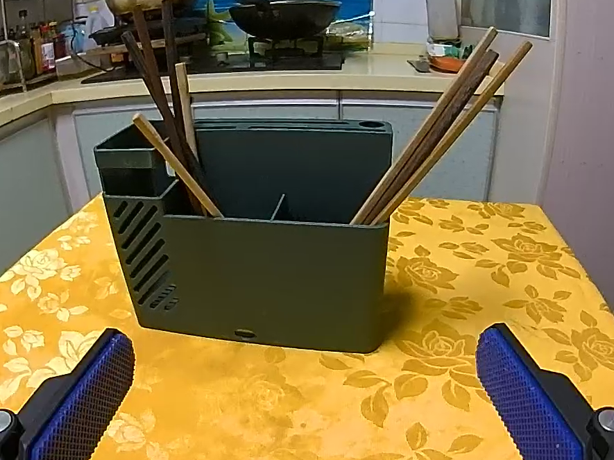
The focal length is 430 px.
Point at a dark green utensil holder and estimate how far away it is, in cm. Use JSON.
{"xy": [283, 273], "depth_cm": 29.5}
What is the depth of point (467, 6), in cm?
120.4
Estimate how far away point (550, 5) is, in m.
0.619
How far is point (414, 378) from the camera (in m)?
0.293
